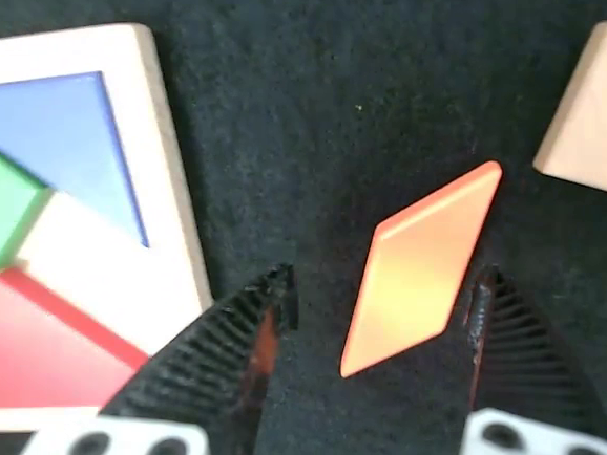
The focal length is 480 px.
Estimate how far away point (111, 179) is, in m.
0.125
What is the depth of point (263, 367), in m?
0.102
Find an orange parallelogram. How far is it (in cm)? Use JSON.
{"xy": [422, 245], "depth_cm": 12.5}
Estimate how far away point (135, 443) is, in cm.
7.3
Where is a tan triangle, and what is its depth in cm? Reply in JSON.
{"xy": [600, 144], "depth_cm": 11.2}
